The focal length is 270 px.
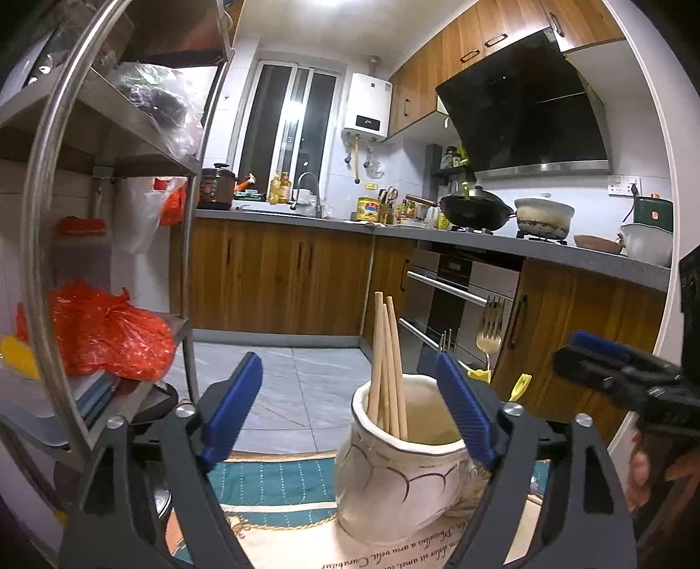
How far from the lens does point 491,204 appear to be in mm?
997

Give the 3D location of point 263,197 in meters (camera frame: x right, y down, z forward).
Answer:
(-0.646, -0.696, 1.932)

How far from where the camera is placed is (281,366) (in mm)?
1381

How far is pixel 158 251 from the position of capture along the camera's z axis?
112.6 cm

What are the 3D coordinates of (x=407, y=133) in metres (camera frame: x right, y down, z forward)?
(0.439, -1.106, 1.676)

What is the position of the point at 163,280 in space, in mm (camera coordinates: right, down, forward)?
(-1002, -41, 1231)

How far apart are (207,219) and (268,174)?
0.857 metres

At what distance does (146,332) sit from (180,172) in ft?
1.303

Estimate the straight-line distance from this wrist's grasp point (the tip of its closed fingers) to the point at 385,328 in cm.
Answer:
5.2

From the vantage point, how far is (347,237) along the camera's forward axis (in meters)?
1.548

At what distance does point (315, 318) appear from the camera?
161.0cm

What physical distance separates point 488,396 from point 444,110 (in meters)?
1.668

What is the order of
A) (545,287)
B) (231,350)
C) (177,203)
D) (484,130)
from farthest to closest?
(231,350) → (484,130) → (177,203) → (545,287)

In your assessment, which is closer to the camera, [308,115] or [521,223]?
[521,223]

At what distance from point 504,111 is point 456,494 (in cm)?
143.1

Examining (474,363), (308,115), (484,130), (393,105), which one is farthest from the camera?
(308,115)

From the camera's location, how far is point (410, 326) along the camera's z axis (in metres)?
1.059

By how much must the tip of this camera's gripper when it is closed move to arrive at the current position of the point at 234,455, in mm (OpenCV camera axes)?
(-114, 136, 88)

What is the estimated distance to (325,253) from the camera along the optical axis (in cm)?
153.6

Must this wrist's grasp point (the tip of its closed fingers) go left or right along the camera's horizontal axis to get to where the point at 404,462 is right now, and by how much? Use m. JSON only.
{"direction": "right", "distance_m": 0.031}

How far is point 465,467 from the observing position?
0.424 ft

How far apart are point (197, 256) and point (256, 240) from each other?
0.354 m

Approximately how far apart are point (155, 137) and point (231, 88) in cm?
179.7

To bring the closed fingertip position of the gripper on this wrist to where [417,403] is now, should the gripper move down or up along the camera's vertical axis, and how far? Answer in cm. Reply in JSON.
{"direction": "down", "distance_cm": 5.2}

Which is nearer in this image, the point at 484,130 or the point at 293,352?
the point at 484,130

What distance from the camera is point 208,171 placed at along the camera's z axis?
4.401 ft

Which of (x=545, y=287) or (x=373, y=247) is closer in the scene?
(x=545, y=287)
